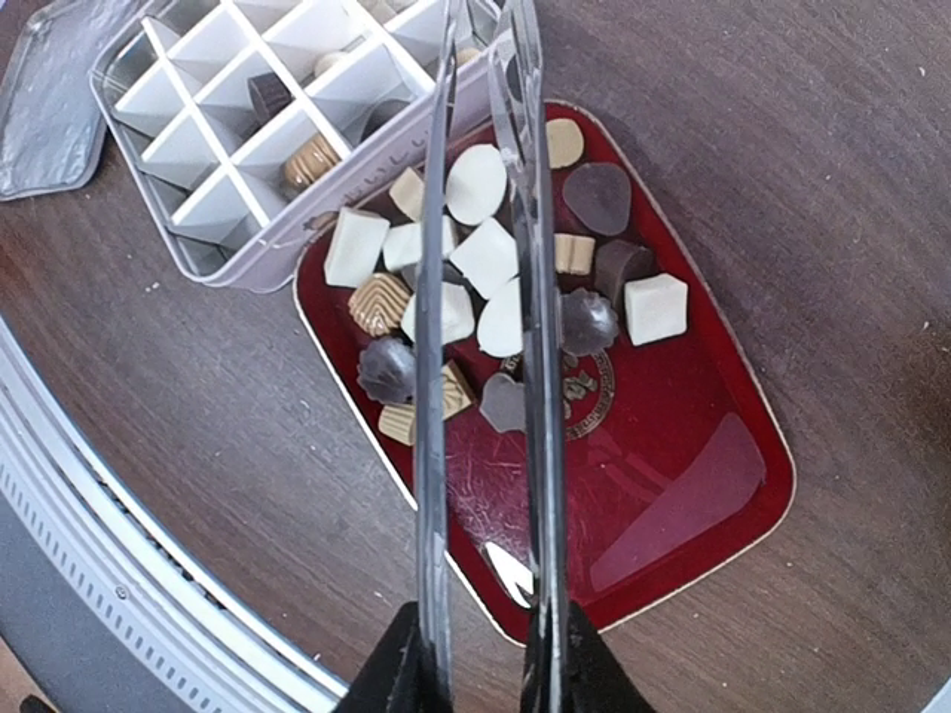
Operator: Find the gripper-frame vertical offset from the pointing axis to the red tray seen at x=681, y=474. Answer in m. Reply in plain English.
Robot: The gripper's vertical error to the red tray seen at x=681, y=474, expressed in its own frame, is 0.062 meters down.
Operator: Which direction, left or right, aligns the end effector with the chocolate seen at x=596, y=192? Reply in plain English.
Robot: My answer: right.
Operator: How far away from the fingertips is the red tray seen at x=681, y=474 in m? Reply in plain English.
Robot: It's 0.172 meters.
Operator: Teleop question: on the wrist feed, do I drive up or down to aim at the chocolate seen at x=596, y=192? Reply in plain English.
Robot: Shift up, then it points at the chocolate seen at x=596, y=192.
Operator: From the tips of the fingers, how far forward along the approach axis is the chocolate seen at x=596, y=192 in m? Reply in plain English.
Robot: Roughly 0.162 meters ahead of the tips.
